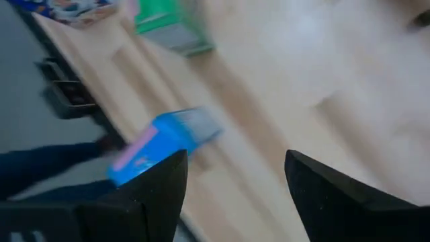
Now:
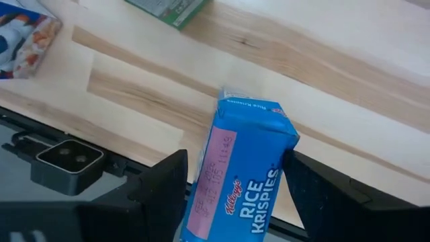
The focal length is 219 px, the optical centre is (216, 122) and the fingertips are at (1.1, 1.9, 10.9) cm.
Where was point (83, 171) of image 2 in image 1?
[76, 107]
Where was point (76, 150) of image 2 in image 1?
[79, 91]
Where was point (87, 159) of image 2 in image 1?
[83, 101]
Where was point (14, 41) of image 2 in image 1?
[83, 8]
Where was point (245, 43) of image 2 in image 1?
[221, 88]
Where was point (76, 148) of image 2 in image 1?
[79, 90]
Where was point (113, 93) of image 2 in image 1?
[124, 71]
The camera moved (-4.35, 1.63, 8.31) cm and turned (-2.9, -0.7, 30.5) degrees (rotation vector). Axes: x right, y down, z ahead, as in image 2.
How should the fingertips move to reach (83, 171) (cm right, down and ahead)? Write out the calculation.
In image 1: (76, 107)
Lens distortion: small
Corrected for the turn = (76, 107) rotated by (2.9, 0.7, -30.5) degrees = (89, 168)
Parallax in x = 89 − 83 = 6 px, too small to triangulate
Depth ≈ 19.5 cm
Right of the camera ≈ -12.0 cm
Down from the camera ≈ 4.5 cm
From the fingertips = (right, down, depth) − fingertips = (-12.0, 4.5, 19.5) − (1.1, 1.9, 10.9) = (-13.1, 2.6, 8.6) cm
Between the fingers? no
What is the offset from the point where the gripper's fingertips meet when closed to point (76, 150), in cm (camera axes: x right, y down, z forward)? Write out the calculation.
In image 1: (79, 91)
Lens distortion: small
Corrected for the turn = (79, 91) rotated by (2.9, 0.7, -30.5) degrees = (83, 153)
Parallax in x = 83 − 76 = 7 px, too small to triangulate
Depth ≈ 21.4 cm
Right of the camera = (x − centre x) × depth ÷ focal length = (76 − 216) × 21.4 ÷ 219 = -13.7 cm
Down from the camera = (y − centre y) × depth ÷ focal length = (150 − 122) × 21.4 ÷ 219 = 2.7 cm
From the fingertips = (right, down, depth) − fingertips = (-13.7, 2.7, 21.4) − (1.1, 1.9, 10.9) = (-14.8, 0.8, 10.5) cm
Between the fingers? no
